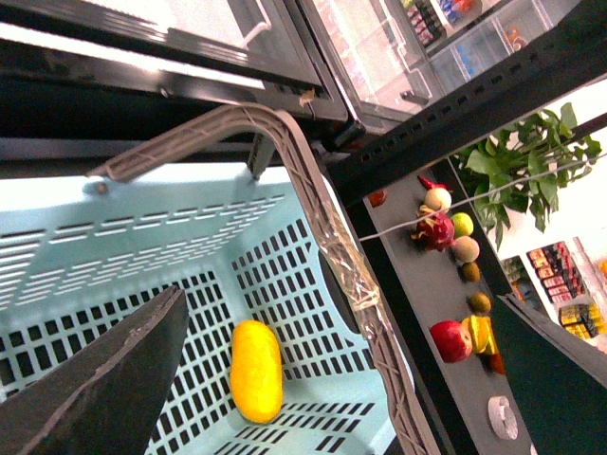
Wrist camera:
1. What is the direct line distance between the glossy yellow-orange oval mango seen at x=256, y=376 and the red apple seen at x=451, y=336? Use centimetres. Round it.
58 centimetres.
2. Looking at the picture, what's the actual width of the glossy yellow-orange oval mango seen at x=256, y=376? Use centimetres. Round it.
6 centimetres.
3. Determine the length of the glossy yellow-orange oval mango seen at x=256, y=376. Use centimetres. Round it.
11 centimetres.
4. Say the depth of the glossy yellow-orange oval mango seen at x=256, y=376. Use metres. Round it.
0.43 metres.
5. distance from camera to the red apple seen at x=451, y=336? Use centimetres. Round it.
85 centimetres.
